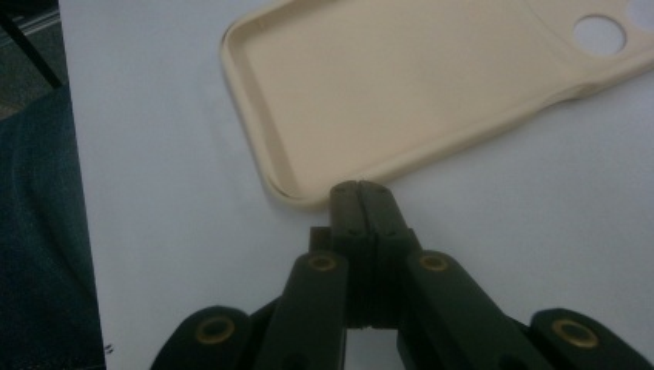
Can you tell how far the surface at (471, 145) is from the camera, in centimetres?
around 11.5 cm

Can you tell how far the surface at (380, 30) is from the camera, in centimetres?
around 13.2 cm

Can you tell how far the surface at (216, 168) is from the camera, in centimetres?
around 12.5 cm

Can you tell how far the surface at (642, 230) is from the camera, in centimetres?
around 10.2 cm

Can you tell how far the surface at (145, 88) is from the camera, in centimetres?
around 13.9 cm

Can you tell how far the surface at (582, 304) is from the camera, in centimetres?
around 9.9 cm

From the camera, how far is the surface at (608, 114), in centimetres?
around 11.2 cm

